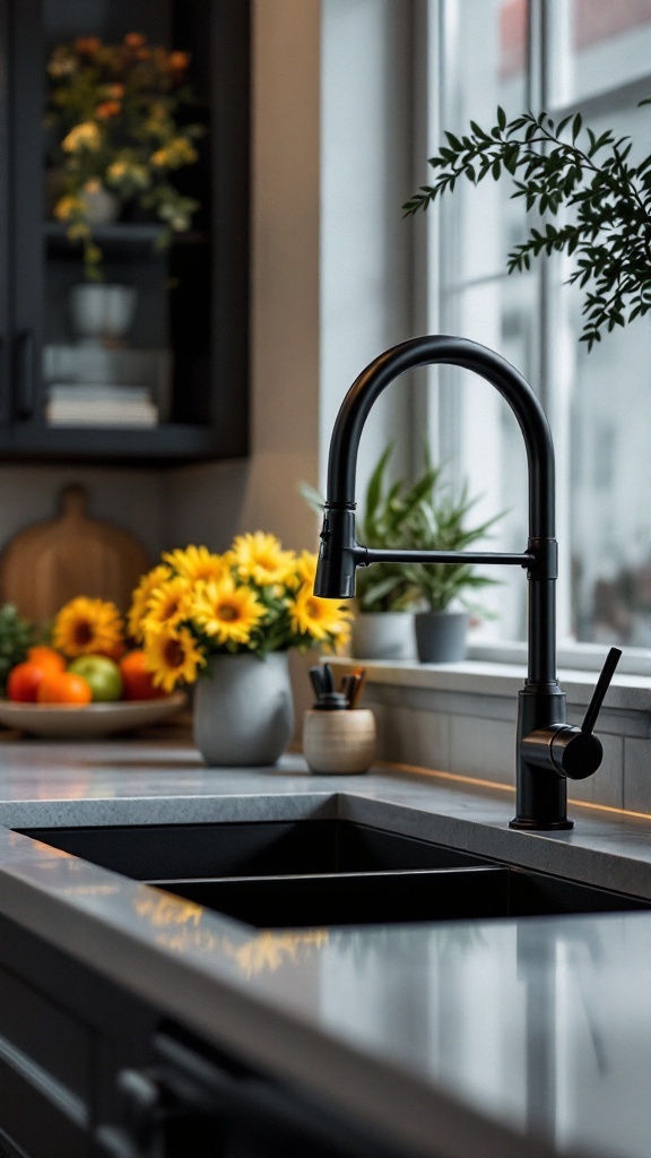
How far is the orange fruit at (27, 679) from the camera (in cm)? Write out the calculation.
Edges: (27, 661), (27, 703)
Actual span: about 6.9 cm
Span in pixels = 703 - 661 = 42 px
Focal length: about 1580 px
Distance = focal length * actual span / span in pixels = 1580 * 6.9 / 42 = 259.6 cm
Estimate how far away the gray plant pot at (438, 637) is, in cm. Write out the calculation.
Edges: (415, 637), (467, 637)
Actual span: about 7.4 cm
Span in pixels = 467 - 415 = 52 px
Distance = focal length * actual span / span in pixels = 1580 * 7.4 / 52 = 224.8 cm
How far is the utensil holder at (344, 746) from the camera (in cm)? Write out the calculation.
Edges: (302, 742), (376, 742)
Actual span: about 9.5 cm
Span in pixels = 376 - 302 = 74 px
Distance = focal length * actual span / span in pixels = 1580 * 9.5 / 74 = 202.8 cm
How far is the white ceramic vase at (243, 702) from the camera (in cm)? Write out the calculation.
Edges: (243, 654), (243, 766)
Actual span: about 15.4 cm
Span in pixels = 766 - 654 = 112 px
Distance = focal length * actual span / span in pixels = 1580 * 15.4 / 112 = 217.2 cm
